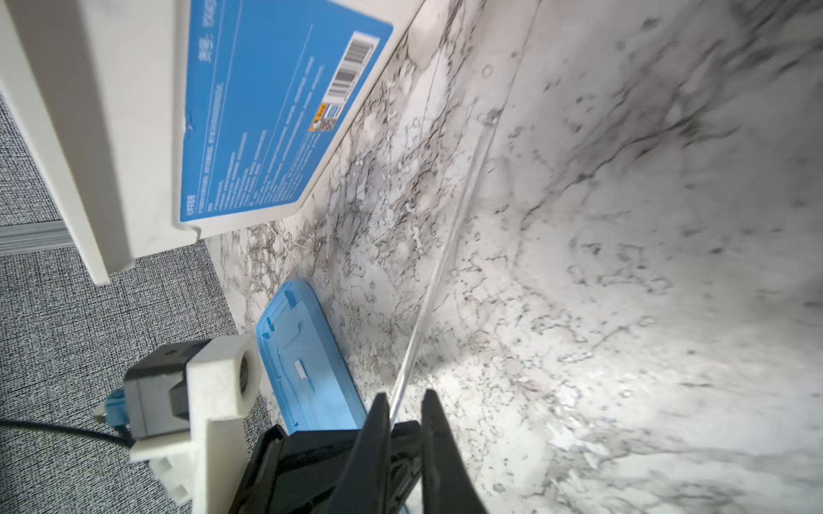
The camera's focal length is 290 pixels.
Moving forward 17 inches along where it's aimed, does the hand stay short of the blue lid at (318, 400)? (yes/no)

no

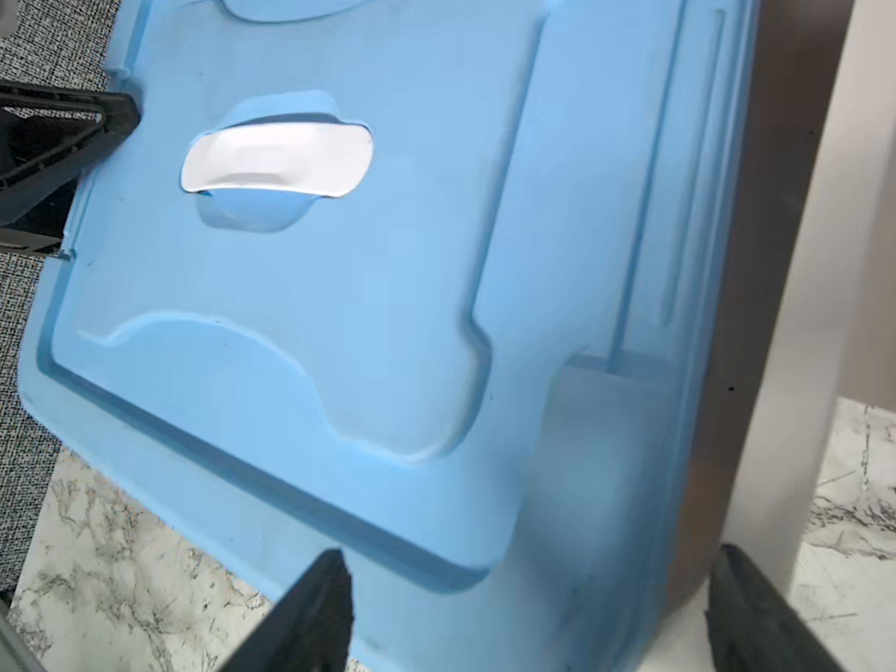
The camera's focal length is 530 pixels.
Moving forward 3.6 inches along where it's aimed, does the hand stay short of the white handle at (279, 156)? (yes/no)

yes

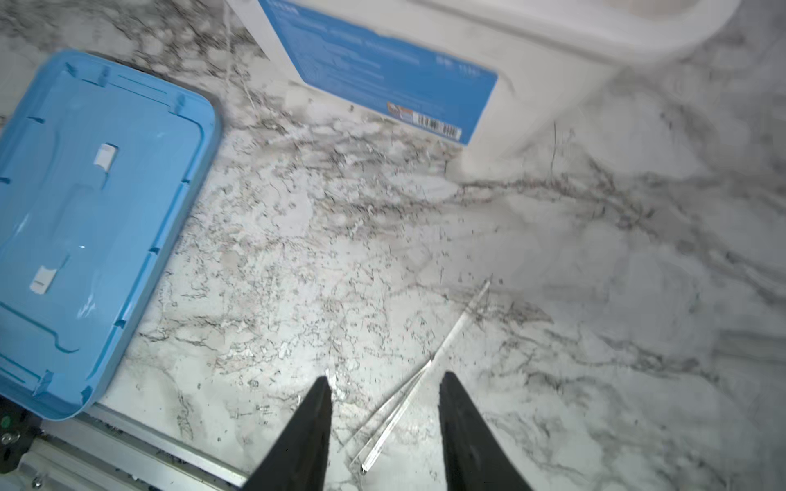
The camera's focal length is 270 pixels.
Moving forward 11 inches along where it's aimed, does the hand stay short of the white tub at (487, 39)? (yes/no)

no

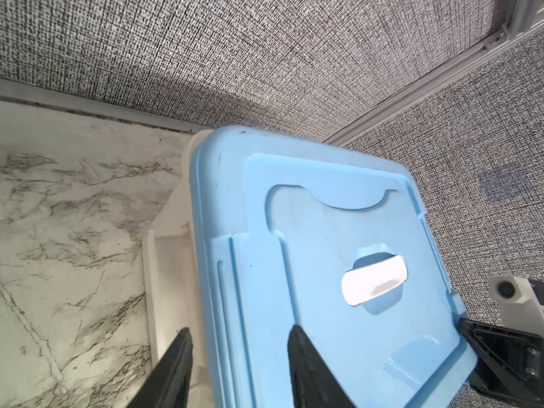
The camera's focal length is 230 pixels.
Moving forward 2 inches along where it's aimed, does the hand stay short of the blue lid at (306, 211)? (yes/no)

yes

